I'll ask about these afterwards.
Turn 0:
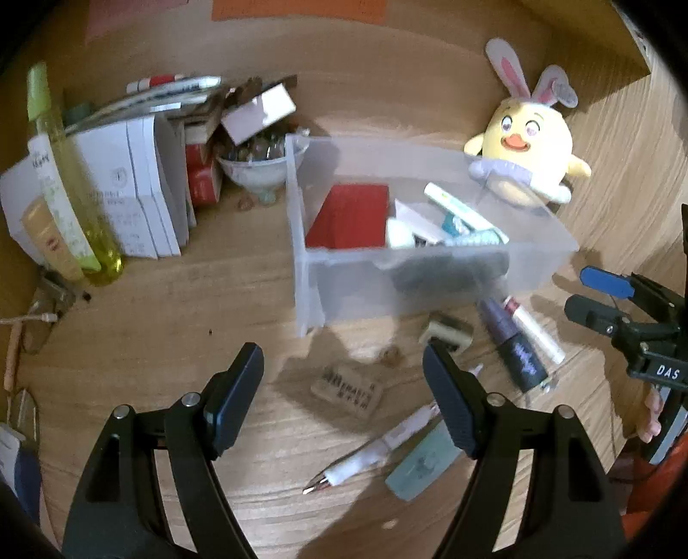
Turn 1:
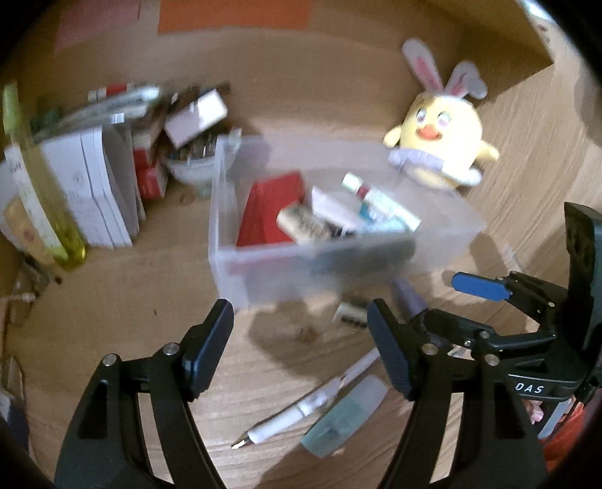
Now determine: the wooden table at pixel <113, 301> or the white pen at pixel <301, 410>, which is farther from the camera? the wooden table
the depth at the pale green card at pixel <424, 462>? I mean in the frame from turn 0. 117 millimetres
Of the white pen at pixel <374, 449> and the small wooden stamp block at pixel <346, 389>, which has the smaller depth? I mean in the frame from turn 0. the white pen
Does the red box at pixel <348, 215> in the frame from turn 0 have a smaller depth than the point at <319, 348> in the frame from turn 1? no
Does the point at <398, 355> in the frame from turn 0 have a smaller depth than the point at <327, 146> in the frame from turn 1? yes
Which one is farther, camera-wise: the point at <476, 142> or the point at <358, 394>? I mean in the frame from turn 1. the point at <476, 142>
